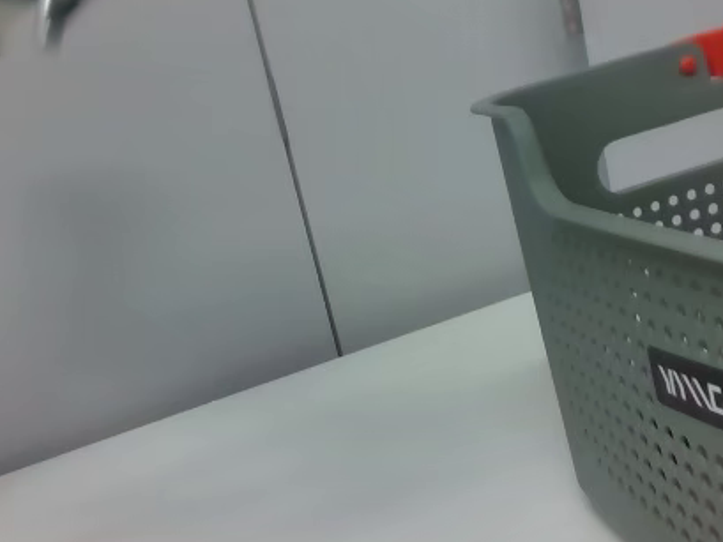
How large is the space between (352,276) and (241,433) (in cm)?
17.8

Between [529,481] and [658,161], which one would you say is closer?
[529,481]

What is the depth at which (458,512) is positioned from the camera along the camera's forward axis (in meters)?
0.534

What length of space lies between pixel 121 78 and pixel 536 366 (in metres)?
0.345

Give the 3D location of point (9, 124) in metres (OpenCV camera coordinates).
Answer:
(-0.239, -0.100, 0.726)

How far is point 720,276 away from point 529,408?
32.6 cm

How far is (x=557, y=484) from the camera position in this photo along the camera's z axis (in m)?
0.540

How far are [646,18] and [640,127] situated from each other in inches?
12.05

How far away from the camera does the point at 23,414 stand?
76.7cm

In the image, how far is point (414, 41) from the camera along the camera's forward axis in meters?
0.802

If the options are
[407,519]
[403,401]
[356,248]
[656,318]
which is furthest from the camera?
[356,248]

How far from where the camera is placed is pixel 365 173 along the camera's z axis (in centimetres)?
81.2

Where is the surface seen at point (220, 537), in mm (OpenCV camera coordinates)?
(-75, 142, 569)

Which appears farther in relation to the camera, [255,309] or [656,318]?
[255,309]

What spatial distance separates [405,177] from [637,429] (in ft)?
1.430

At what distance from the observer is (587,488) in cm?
49.7

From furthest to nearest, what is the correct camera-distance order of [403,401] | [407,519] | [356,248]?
[356,248] > [403,401] > [407,519]

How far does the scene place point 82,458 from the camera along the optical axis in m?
0.729

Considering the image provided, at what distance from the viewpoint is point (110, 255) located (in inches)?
30.06

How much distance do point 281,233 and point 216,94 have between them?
4.50 inches

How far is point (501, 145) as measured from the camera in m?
0.459

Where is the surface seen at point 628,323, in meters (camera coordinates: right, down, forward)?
(0.096, 0.019, 0.388)
